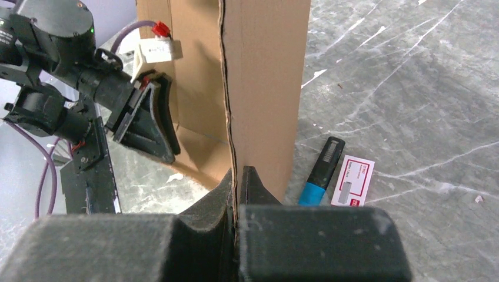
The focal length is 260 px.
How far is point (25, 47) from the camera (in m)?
0.288
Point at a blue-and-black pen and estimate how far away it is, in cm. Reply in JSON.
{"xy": [319, 178], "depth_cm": 33.3}
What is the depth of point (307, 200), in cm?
32.9
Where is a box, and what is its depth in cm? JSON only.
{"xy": [208, 100], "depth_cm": 41.2}
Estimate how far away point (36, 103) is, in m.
0.447
